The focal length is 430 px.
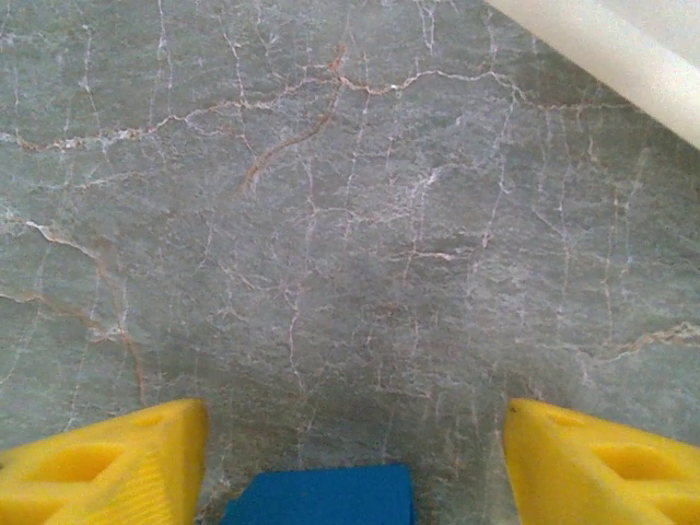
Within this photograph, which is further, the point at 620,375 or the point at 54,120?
the point at 54,120

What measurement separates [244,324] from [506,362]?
0.07 metres

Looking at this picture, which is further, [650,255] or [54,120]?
[54,120]

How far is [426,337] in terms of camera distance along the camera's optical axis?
10.4cm

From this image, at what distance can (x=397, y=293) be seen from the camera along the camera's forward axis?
105mm

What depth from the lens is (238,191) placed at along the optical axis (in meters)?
0.11

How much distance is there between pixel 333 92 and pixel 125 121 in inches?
2.28

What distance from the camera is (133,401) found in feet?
0.37

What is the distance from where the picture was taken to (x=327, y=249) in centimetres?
10.8

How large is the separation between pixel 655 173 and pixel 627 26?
4.3 cm

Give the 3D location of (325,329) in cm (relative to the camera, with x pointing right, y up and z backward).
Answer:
(-0.7, -1.8, -10.7)

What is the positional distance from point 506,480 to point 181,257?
0.321 feet

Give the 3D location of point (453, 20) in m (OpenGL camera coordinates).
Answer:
(0.025, 0.060, -0.107)

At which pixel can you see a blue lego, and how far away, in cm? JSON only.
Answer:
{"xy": [318, 498], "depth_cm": 8.5}

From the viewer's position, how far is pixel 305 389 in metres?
0.11

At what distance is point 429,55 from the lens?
0.11 metres

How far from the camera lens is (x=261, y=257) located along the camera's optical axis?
0.11 meters
